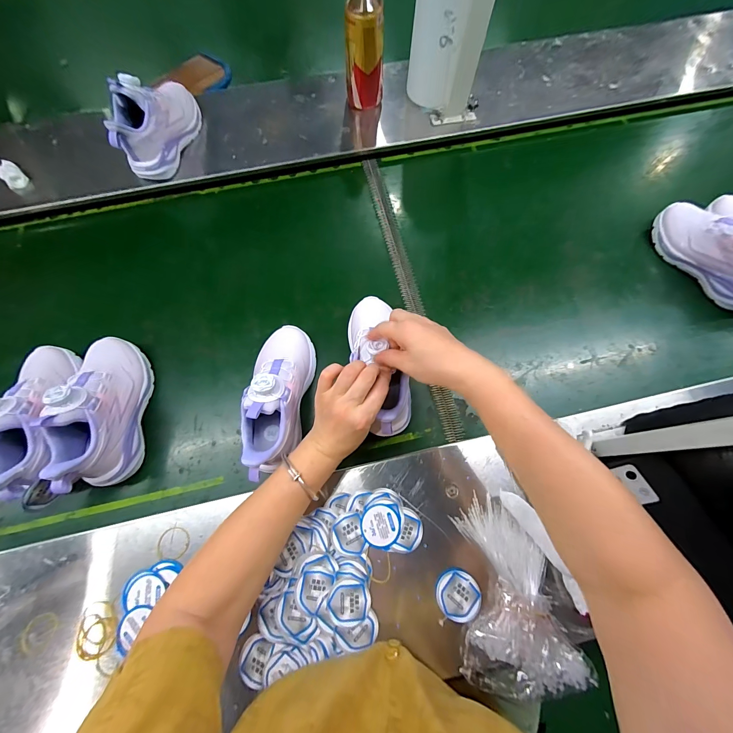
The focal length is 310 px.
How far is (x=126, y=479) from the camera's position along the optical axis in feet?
1.383

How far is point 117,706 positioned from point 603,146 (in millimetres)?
1011

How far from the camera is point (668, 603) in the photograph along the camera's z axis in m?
0.206

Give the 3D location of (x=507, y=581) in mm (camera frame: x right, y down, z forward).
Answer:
(158, 241, 348)

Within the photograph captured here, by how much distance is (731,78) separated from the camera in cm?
66.6

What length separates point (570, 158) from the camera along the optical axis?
0.612 metres

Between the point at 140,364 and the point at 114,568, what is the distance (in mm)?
261

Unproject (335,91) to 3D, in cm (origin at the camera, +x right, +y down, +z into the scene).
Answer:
(-6.4, -56.8, 64.1)

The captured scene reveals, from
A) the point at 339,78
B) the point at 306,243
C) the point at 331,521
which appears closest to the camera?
the point at 331,521

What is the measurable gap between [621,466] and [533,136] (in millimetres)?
650

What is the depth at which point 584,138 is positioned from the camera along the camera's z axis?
2.063ft

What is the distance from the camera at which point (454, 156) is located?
614mm

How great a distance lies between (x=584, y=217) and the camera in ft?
1.855

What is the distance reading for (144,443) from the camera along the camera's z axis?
444 millimetres

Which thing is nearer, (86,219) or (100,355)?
(100,355)

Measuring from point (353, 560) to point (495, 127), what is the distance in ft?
2.622

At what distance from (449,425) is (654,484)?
23.4 centimetres

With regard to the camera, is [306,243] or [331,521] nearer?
[331,521]

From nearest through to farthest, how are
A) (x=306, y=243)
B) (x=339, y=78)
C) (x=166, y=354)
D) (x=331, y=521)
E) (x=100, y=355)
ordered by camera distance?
(x=331, y=521) → (x=100, y=355) → (x=166, y=354) → (x=306, y=243) → (x=339, y=78)

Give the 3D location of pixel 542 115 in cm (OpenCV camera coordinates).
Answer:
(35.2, -50.2, 62.2)

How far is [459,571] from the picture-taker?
36.6 centimetres

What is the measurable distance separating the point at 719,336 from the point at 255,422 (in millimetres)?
747
